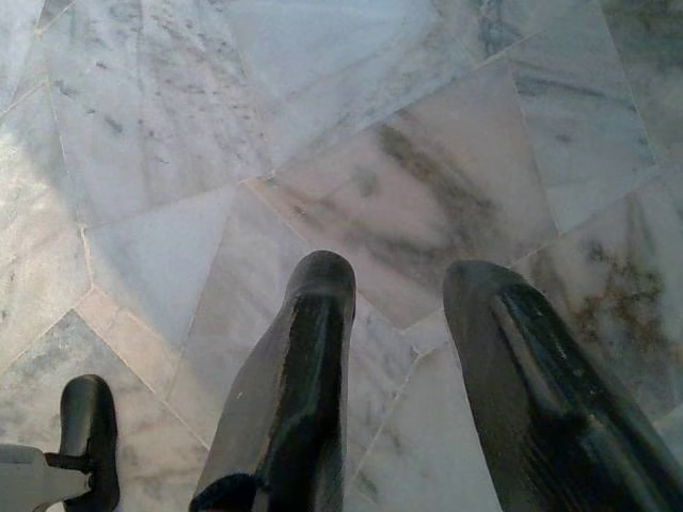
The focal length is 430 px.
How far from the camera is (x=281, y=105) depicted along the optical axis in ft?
2.29

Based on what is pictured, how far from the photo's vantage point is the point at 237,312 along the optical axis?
25.65 inches

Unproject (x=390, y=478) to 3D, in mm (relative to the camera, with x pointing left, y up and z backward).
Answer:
(-71, -330, -635)

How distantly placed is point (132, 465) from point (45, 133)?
525mm

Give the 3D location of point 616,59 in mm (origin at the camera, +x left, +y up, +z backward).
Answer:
(-485, 346, -756)

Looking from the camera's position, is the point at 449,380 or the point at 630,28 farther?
the point at 630,28

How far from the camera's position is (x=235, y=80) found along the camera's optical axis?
2.296ft

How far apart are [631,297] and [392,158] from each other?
451 mm

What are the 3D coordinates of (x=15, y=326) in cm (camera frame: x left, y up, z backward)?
(48.2, -10.6, -63.5)

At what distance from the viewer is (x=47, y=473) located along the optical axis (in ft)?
1.59

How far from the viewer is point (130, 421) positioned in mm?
623

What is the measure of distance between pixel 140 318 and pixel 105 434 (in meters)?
0.16

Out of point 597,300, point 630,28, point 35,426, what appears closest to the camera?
point 35,426

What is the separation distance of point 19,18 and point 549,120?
2.916 ft

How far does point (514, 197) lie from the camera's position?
0.70m

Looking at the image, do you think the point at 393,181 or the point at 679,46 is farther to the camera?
the point at 679,46

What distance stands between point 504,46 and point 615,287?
446 millimetres

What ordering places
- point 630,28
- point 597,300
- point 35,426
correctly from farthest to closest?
point 630,28, point 597,300, point 35,426

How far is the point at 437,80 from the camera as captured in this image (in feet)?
2.36

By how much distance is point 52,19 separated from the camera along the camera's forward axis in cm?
70.3

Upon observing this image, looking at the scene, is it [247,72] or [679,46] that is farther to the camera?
[679,46]

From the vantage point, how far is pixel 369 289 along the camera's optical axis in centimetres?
66.6

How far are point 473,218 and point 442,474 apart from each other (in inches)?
15.48
